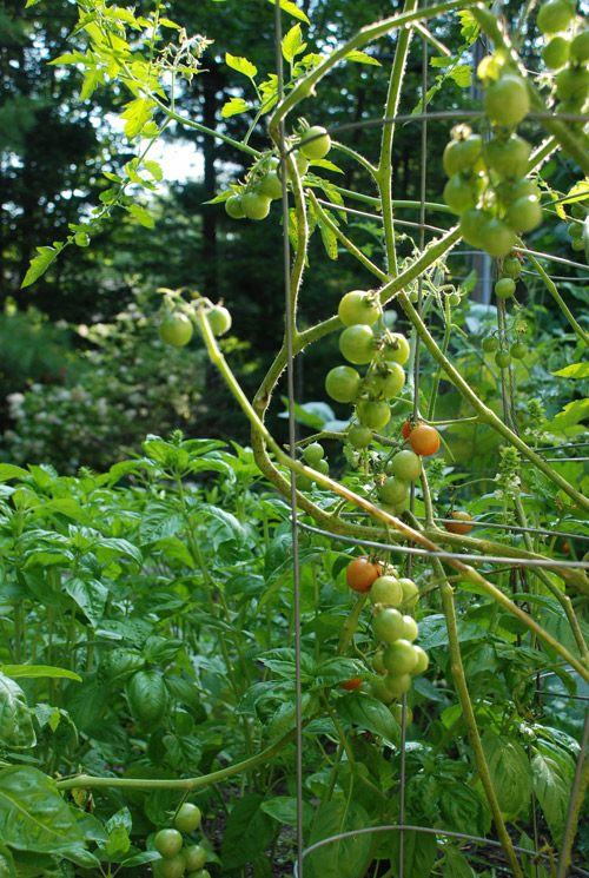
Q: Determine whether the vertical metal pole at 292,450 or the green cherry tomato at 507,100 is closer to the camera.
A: That's the green cherry tomato.
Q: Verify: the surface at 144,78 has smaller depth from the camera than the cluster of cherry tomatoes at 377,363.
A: no
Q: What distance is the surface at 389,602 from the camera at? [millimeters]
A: Roughly 730 millimeters.
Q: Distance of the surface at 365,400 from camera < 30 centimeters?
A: no
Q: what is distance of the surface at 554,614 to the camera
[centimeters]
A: Roughly 96.9 centimeters from the viewpoint.
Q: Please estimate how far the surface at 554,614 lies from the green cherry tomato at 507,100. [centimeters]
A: Close to 48.5 centimeters.
